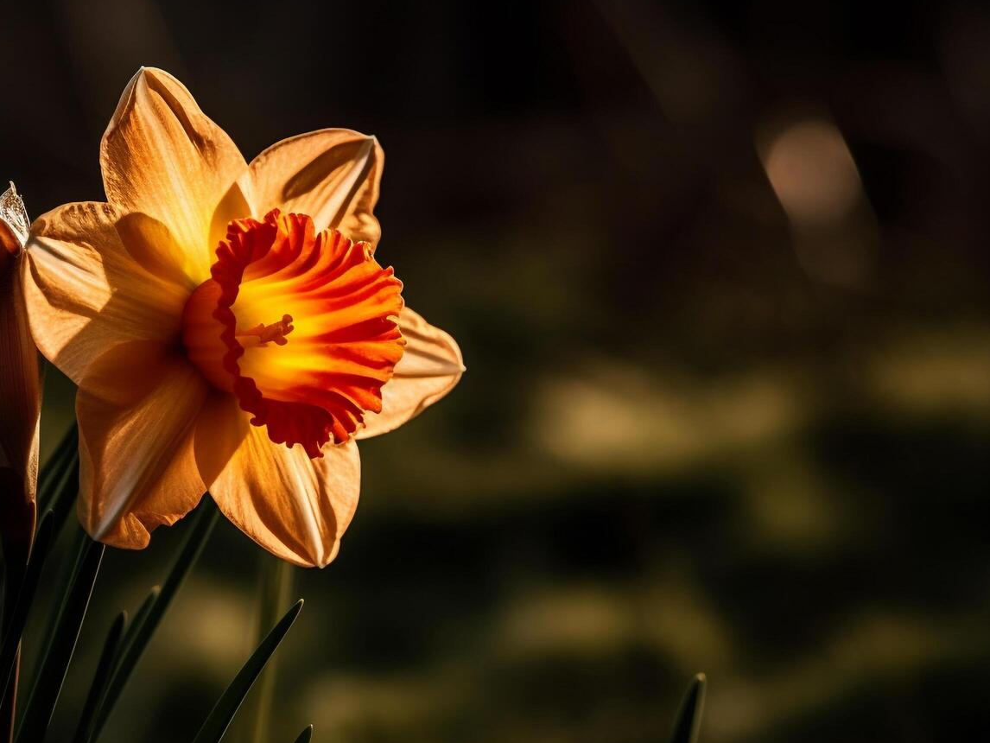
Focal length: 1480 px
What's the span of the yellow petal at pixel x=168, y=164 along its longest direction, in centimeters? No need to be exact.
The actual length of the yellow petal at pixel x=168, y=164 is close to 3 cm.
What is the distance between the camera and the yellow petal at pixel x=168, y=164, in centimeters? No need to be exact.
The yellow petal at pixel x=168, y=164 appears at a camera distance of 24 cm.
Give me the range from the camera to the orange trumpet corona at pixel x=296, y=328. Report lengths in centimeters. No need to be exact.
The distance between the lens and the orange trumpet corona at pixel x=296, y=328 is 25 cm.
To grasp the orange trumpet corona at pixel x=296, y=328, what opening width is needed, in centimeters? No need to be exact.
The span of the orange trumpet corona at pixel x=296, y=328 from edge to edge is 4 cm.
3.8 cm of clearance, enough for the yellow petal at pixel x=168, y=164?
Yes.
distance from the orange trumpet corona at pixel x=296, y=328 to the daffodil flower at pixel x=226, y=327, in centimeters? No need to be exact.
The distance of the orange trumpet corona at pixel x=296, y=328 from the daffodil flower at pixel x=226, y=327 is about 2 cm.
